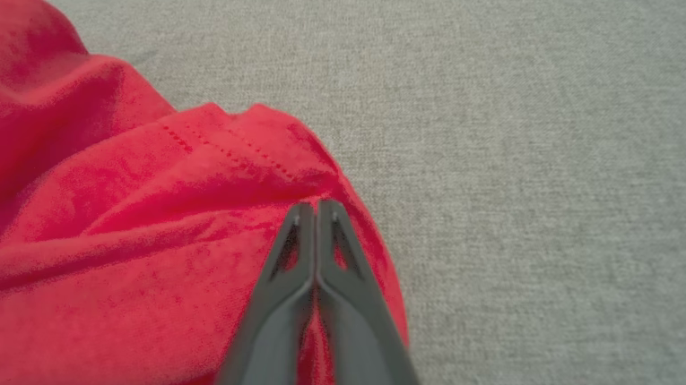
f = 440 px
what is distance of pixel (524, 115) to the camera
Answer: The depth is 159 mm.
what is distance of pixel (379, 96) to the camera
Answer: The depth is 169 mm.
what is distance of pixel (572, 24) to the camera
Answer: The depth is 193 mm.
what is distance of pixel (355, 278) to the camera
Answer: The depth is 79 mm.
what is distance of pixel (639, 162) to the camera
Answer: The depth is 145 mm.
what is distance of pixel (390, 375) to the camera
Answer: The depth is 63 mm.
